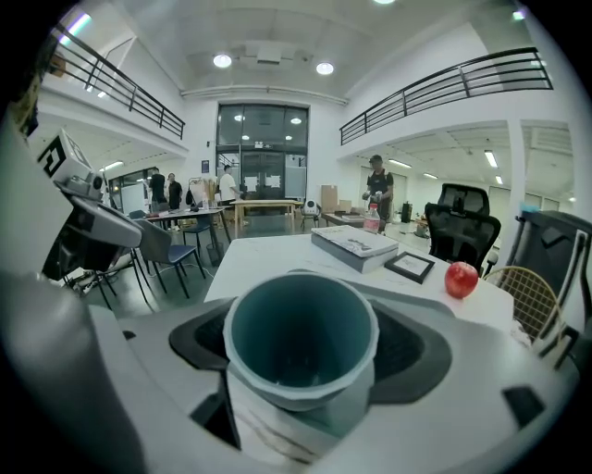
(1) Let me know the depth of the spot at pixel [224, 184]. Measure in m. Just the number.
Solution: 4.14
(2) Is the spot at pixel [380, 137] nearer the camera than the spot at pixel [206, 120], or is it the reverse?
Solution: spot at pixel [380, 137]
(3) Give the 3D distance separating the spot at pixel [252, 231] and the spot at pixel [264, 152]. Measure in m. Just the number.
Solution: 3.41
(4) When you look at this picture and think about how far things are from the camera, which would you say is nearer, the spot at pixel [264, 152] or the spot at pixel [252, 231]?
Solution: spot at pixel [252, 231]
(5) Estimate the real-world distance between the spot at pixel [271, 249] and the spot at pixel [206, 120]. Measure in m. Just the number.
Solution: 6.21
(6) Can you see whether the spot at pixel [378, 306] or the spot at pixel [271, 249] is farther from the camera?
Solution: spot at pixel [271, 249]
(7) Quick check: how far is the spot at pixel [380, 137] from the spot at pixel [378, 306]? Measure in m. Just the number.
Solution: 4.45
